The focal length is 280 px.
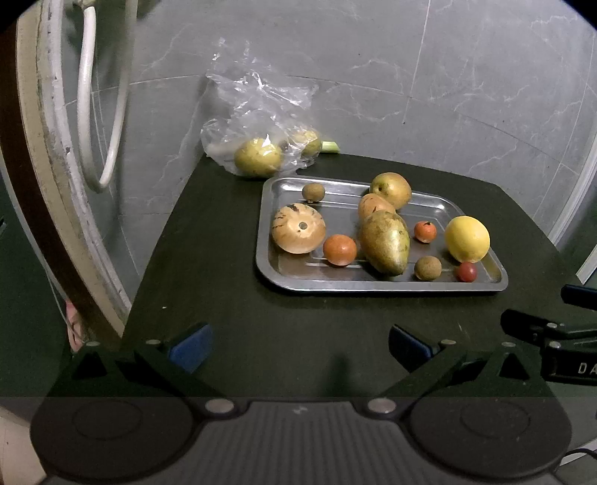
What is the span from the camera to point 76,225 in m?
0.412

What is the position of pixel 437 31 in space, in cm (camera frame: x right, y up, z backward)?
(25.1, 41.6, -35.1)

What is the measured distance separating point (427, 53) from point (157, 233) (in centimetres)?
70.5

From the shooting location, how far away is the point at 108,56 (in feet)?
1.041

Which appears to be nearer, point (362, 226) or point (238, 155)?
point (362, 226)

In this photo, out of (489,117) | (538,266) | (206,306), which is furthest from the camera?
(489,117)

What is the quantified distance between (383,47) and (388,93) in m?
0.093

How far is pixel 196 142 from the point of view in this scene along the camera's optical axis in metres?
0.477

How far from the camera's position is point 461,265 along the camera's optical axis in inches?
11.44

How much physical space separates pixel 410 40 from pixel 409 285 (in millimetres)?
444

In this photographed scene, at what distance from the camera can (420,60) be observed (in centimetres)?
39.7

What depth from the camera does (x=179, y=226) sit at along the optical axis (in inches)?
11.90

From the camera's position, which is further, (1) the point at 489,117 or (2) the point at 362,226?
(1) the point at 489,117

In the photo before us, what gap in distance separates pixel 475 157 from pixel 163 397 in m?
0.704

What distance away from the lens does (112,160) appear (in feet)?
1.270

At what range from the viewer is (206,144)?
1.324ft

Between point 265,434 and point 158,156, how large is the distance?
56.6 cm

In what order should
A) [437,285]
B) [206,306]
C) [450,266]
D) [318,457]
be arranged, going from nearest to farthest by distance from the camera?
[318,457], [206,306], [437,285], [450,266]

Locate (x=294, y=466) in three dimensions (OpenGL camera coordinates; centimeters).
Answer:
(-0.1, -3.8, -3.9)

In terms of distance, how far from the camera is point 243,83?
0.338 metres

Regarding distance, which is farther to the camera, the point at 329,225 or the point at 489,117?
the point at 489,117

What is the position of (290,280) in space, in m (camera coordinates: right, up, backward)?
(-0.011, -0.023, -0.244)

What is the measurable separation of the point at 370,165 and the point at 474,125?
0.916ft
